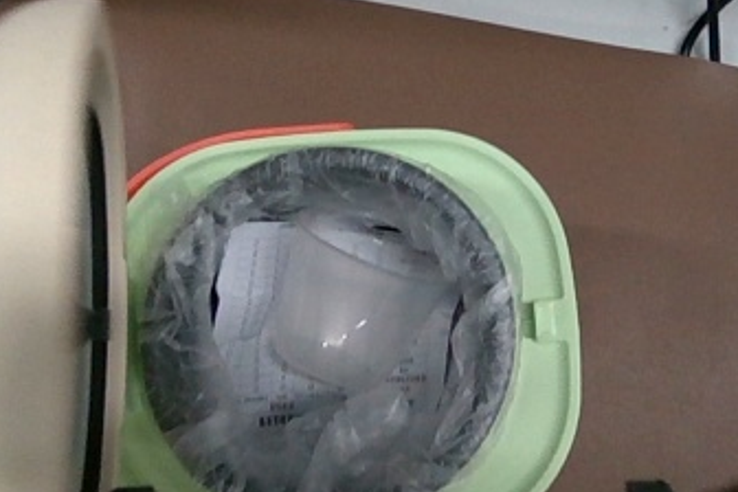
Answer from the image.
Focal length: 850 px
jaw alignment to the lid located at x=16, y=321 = left by 3.7 in / up by 0.6 in
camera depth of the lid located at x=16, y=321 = 7.9 in
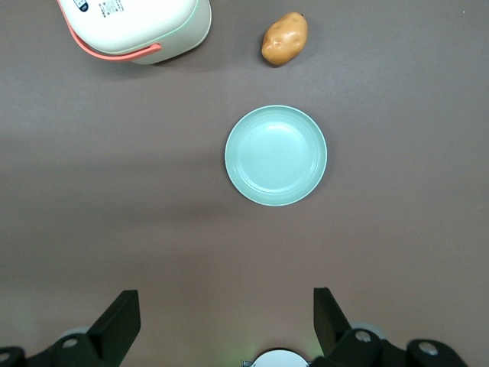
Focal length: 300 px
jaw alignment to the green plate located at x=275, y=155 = right by 2.4 in / up by 2.1 in
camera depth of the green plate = 23.1 in
